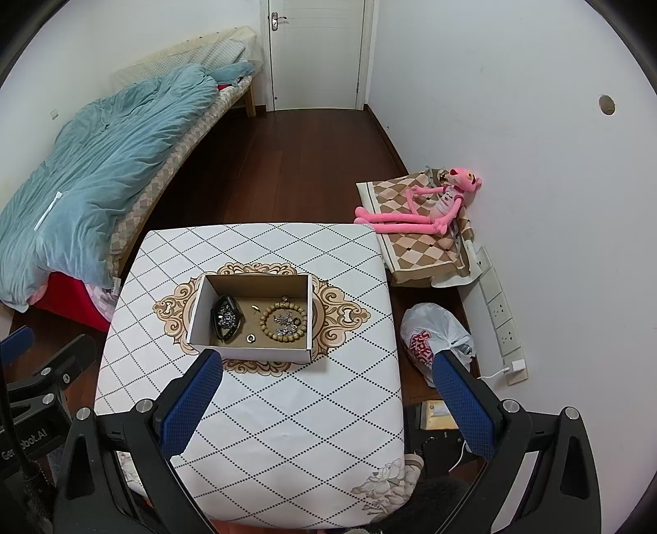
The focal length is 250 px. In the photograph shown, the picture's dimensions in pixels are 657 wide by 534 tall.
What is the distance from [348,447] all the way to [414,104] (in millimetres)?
1461

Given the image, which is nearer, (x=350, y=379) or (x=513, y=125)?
(x=350, y=379)

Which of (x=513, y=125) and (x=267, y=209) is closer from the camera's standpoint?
(x=513, y=125)

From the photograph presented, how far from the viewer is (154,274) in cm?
46.3

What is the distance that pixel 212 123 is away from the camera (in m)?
1.05

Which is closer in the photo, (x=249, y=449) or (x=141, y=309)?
(x=249, y=449)

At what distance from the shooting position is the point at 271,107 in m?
2.01

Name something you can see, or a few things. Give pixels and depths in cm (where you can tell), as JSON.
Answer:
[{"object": "bead bracelet", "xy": [267, 327]}, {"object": "white plastic bag", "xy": [435, 337], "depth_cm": 69.2}, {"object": "pink plush toy", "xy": [427, 206], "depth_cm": 91.6}, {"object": "box", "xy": [197, 312], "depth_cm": 35.0}]

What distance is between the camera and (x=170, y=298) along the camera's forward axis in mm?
433

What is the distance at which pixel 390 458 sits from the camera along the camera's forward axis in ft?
0.98

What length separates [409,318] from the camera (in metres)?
0.82

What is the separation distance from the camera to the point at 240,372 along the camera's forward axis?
1.209 feet

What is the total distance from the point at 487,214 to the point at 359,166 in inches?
38.80

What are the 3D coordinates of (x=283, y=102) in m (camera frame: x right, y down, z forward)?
(-0.408, -1.686, 1.978)

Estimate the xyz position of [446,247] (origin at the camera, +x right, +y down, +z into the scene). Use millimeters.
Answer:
(430, -115, 838)

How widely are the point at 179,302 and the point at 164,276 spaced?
85 millimetres

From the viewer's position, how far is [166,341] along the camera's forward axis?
385 mm

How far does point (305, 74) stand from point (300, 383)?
242.4 centimetres
